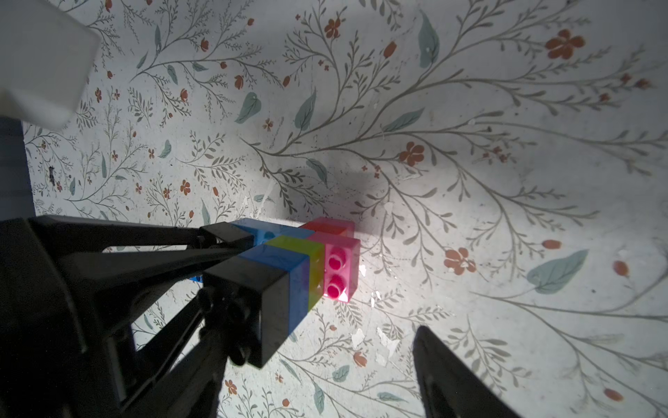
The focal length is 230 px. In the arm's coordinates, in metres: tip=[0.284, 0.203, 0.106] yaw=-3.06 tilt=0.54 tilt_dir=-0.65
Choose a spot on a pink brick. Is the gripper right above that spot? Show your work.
Pink brick: pixel (342, 247)
Where the gripper would land: (361, 284)
Error right in the picture ≈ -0.008 m
Error up in the picture ≈ 0.023 m
Picture right, in the arm's axes = (cos(yaw), sin(yaw)) = (cos(-3.06), sin(-3.06)) = (-0.997, -0.082)
Picture up, in the arm's axes = (-sin(yaw), cos(yaw)) = (0.082, -0.997)
Move = error right · picture right + error up · picture up = -0.008 · (-0.997, -0.082) + 0.023 · (0.082, -0.997) = (0.010, -0.022) m
Goal = tip + move = (0.284, 0.203) + (0.010, -0.022) = (0.294, 0.181) m
Length of the move = √(0.010² + (-0.022)²) = 0.024 m
Lined up (within 0.02 m)? 0.024 ≥ 0.02, so no
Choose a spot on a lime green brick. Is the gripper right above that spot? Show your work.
Lime green brick: pixel (307, 247)
Where the gripper would land: (361, 284)
Error right in the picture ≈ -0.024 m
Error up in the picture ≈ 0.025 m
Picture right, in the arm's axes = (cos(yaw), sin(yaw)) = (cos(-3.06), sin(-3.06)) = (-0.997, -0.082)
Picture up, in the arm's axes = (-sin(yaw), cos(yaw)) = (0.082, -0.997)
Move = error right · picture right + error up · picture up = -0.024 · (-0.997, -0.082) + 0.025 · (0.082, -0.997) = (0.026, -0.023) m
Goal = tip + move = (0.284, 0.203) + (0.026, -0.023) = (0.310, 0.180) m
Length of the move = √(0.026² + (-0.023)²) = 0.035 m
Lined up (within 0.02 m)? 0.035 ≥ 0.02, so no
